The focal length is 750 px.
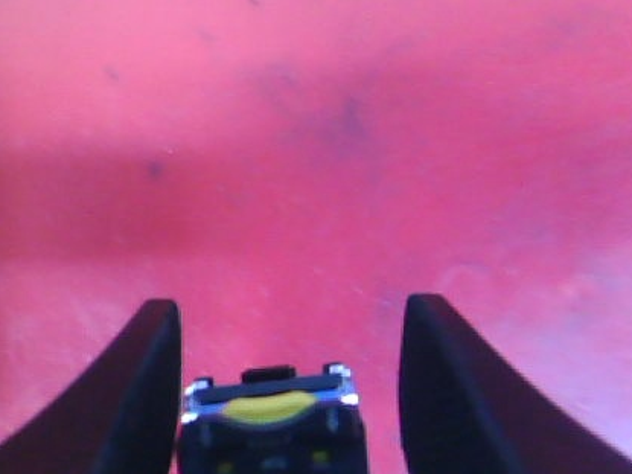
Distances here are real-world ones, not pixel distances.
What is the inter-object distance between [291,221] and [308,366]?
0.119 ft

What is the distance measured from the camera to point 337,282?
0.637ft

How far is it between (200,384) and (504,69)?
0.128 m

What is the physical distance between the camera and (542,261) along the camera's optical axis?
203mm

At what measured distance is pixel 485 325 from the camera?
0.656ft

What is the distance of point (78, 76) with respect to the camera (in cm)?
18.5

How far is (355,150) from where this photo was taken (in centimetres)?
19.6

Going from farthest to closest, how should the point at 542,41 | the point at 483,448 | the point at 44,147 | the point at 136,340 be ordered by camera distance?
the point at 542,41 → the point at 44,147 → the point at 136,340 → the point at 483,448

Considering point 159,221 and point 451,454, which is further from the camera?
point 159,221

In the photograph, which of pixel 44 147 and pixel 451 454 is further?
pixel 44 147

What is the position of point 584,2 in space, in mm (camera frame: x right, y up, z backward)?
(74, 65, -206)

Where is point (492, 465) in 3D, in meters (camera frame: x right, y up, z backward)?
(0.018, -0.023, -0.079)

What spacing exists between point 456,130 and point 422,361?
107mm

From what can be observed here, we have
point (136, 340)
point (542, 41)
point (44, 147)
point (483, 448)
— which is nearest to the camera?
point (483, 448)

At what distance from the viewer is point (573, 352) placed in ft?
0.668

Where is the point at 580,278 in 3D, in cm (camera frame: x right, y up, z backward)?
(7.0, -1.1, -20.5)

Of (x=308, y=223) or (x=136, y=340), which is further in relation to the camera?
(x=308, y=223)

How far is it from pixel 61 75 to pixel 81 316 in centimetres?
6.0

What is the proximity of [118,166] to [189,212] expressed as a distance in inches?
0.83

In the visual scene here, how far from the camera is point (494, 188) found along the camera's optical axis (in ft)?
0.661

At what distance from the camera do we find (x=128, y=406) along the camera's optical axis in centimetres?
8.5

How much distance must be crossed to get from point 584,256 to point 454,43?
0.067 m

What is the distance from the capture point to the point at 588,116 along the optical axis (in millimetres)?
206
